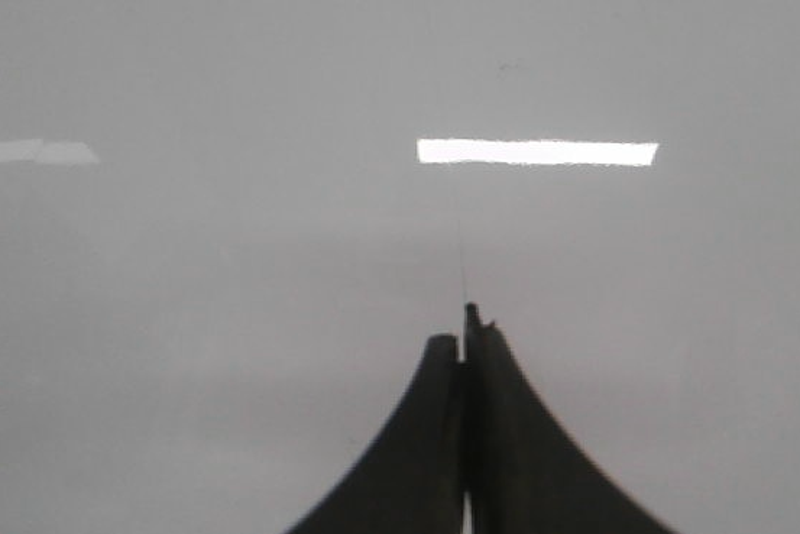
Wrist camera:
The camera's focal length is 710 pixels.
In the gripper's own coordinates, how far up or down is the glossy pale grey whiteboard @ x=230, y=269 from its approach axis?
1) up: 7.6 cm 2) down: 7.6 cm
2
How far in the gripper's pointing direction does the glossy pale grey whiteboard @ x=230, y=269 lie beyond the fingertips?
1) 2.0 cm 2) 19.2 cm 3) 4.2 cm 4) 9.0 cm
2
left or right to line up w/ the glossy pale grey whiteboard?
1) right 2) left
2
